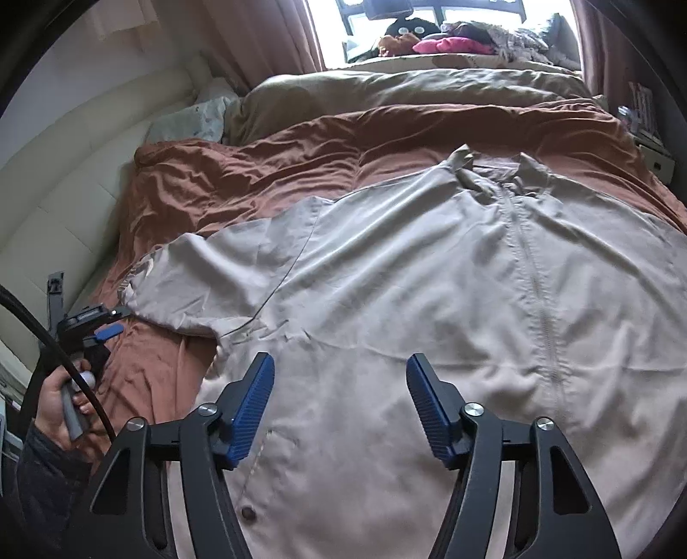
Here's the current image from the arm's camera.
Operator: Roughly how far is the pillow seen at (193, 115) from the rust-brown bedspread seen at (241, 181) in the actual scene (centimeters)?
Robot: 65.7 cm
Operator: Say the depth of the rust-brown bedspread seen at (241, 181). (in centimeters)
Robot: 66.3 cm
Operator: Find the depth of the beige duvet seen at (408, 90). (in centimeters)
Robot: 70.7 cm
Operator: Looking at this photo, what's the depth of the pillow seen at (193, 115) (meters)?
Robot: 0.883 m
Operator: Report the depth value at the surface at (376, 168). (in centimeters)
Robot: 51.3 cm
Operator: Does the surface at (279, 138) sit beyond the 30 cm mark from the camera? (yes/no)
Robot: Yes
